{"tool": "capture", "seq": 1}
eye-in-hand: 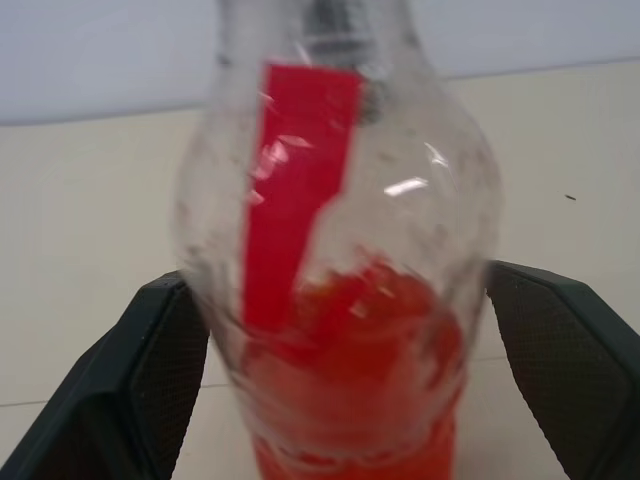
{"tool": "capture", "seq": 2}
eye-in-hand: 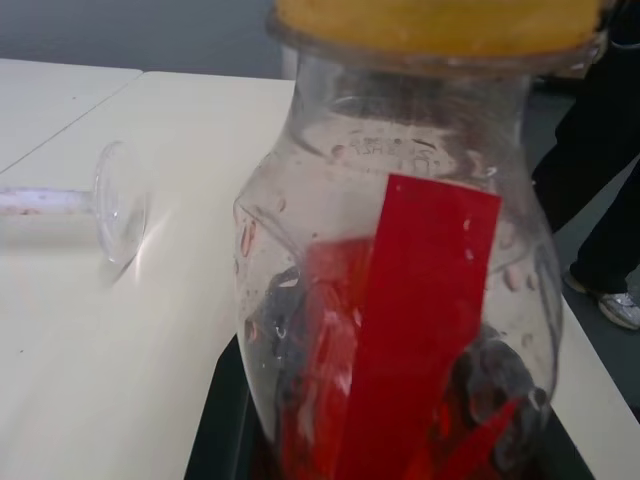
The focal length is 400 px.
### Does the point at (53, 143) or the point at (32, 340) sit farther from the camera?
the point at (53, 143)

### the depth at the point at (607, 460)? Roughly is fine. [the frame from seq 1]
6 cm

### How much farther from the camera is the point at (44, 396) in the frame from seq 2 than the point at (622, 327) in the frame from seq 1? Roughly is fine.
10 cm

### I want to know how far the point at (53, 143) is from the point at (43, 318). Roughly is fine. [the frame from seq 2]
22 cm

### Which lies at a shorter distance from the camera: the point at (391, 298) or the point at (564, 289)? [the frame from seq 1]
the point at (564, 289)

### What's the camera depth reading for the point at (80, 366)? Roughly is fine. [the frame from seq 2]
17 cm

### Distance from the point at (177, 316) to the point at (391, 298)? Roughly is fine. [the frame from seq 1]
6 cm

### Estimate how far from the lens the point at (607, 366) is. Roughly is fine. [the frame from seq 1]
6 cm

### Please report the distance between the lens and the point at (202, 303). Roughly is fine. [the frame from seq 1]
9 cm

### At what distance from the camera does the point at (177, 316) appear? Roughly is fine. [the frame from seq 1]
7 cm

